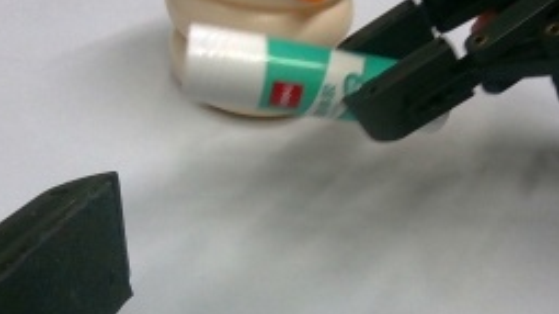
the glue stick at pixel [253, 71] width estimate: 24 mm.
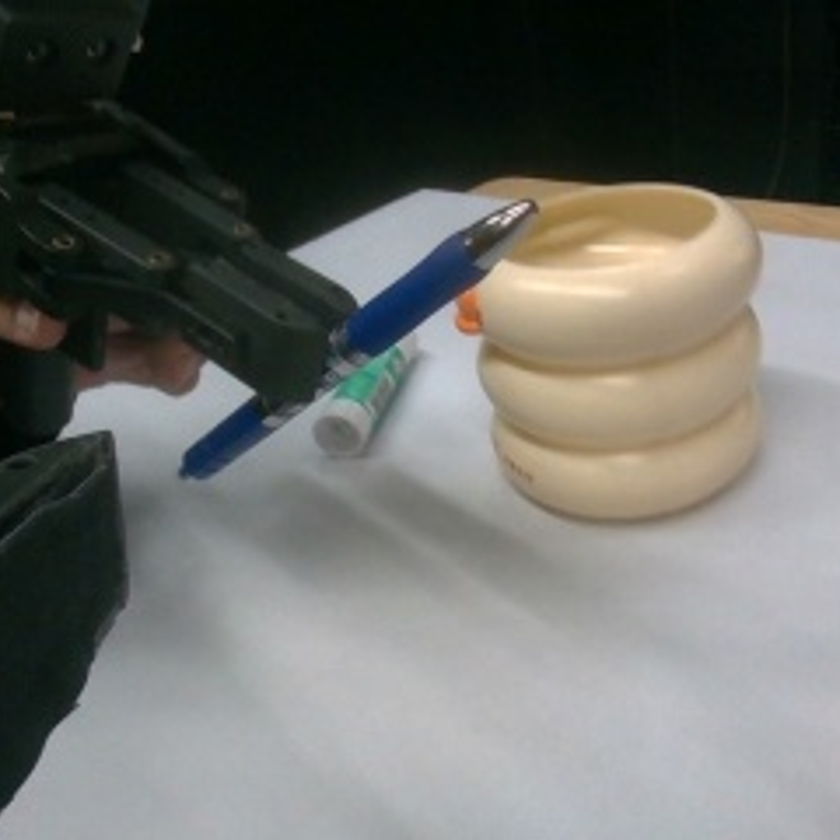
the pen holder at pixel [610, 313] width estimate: 94 mm.
